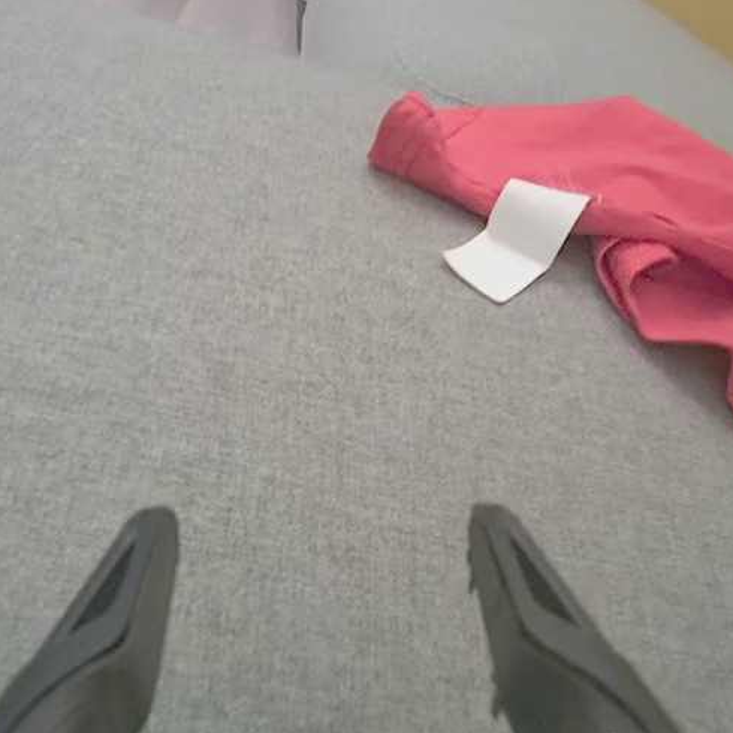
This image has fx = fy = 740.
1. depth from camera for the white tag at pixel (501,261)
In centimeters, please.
23.2
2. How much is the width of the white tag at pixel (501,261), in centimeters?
2.5
